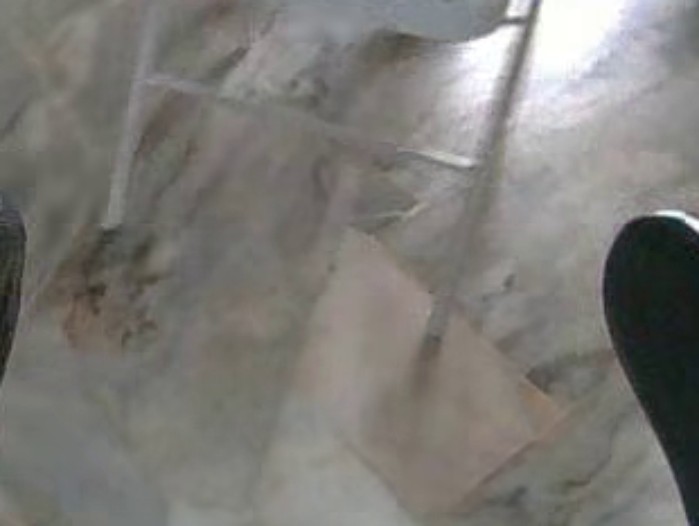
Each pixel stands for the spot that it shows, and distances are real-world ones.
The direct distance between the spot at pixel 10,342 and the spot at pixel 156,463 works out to 0.846 m.
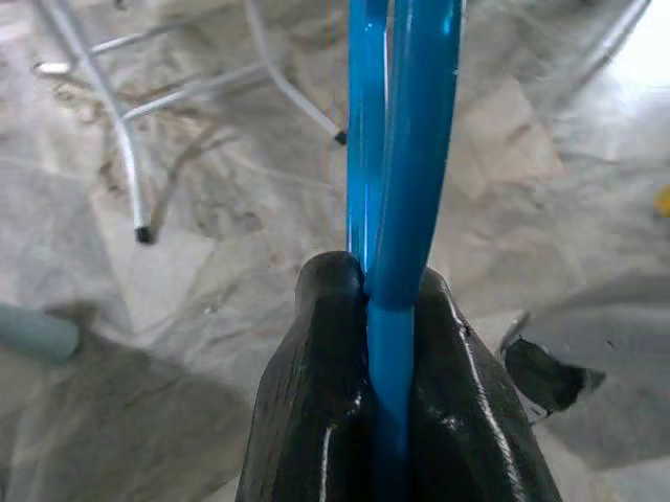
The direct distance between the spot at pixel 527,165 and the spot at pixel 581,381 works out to 0.762 m.
